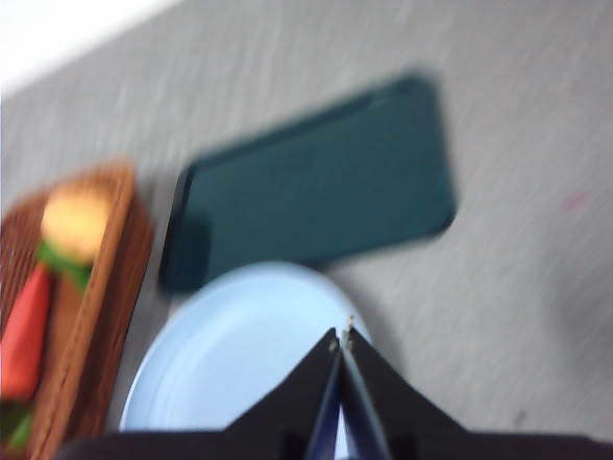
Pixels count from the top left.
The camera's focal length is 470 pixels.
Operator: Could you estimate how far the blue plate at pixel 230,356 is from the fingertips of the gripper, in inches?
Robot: 9.8
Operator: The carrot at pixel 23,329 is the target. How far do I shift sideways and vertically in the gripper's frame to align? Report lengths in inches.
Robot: left 11.8 and down 6.2
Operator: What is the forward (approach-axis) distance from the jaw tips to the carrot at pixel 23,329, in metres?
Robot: 0.282
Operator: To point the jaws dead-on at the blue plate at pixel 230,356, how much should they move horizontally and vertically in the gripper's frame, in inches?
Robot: left 3.3 and down 5.1
